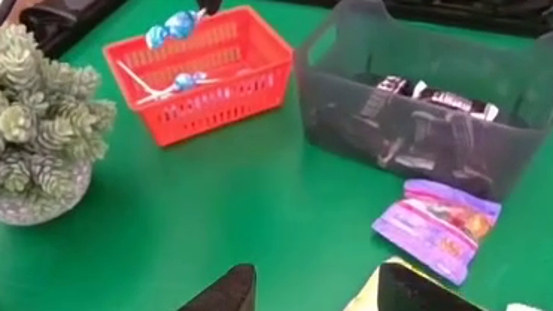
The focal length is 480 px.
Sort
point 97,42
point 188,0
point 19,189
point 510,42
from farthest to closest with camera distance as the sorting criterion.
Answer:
point 188,0, point 97,42, point 510,42, point 19,189

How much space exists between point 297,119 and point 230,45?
0.120 m

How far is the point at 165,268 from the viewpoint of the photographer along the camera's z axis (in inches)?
13.64

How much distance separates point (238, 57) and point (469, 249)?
310mm

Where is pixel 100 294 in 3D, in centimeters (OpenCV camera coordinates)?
(-12.6, 9.9, 33.2)

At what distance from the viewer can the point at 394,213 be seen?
0.359 m

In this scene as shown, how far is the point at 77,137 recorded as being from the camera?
31.7 centimetres

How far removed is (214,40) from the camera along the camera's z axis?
507 millimetres

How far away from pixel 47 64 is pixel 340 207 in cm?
23.8

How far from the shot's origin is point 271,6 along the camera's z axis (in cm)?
62.4

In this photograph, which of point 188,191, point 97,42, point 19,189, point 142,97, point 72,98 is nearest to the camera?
point 19,189

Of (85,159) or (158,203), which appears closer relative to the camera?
(85,159)

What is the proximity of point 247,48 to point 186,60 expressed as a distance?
0.215 ft

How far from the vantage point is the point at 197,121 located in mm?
435

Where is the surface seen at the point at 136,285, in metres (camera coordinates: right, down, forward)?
(-0.102, 0.094, 0.337)

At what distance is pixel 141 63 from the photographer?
48.2 centimetres

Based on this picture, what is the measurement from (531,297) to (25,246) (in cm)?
37.1

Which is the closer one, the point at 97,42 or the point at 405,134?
the point at 405,134

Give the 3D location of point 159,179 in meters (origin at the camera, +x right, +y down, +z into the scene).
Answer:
(-0.101, 0.021, 0.414)

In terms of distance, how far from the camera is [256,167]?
42.0cm

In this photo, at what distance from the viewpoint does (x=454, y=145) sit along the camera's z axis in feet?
1.153

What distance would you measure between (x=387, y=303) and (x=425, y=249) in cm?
25.6
